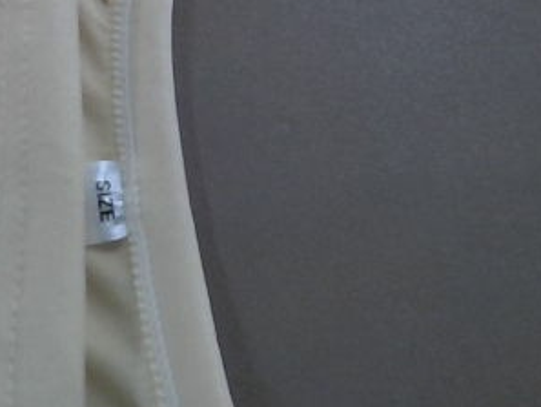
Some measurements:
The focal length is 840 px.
Input: Where in the image do you see a label, and how far from the camera (in mm)?
Output: (x=104, y=203), 191 millimetres
Input: Tell me the distance between point (x=139, y=24) and point (x=99, y=199).
Output: 48 millimetres.
